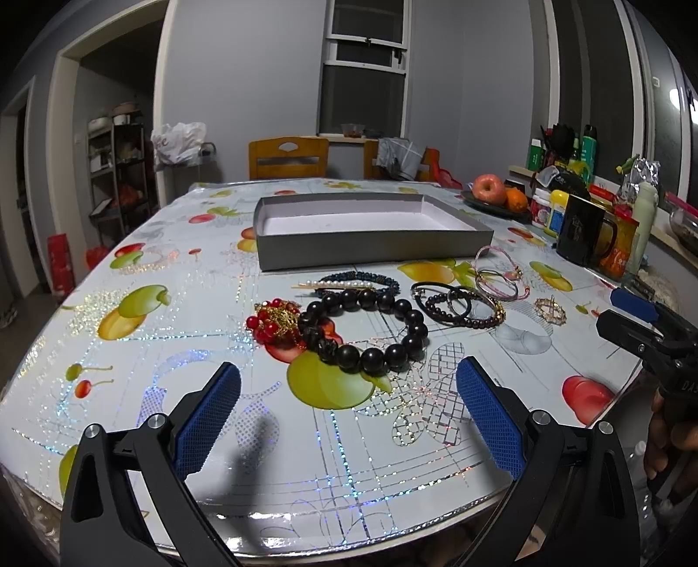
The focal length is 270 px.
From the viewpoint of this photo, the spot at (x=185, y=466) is 5.6 cm away.
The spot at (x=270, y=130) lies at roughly 124.3 cm from the camera.
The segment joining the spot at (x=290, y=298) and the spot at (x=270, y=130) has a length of 139.6 cm.
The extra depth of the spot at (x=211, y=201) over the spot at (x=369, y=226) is 13.6 cm.
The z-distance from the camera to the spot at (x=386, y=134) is 145.3 cm.
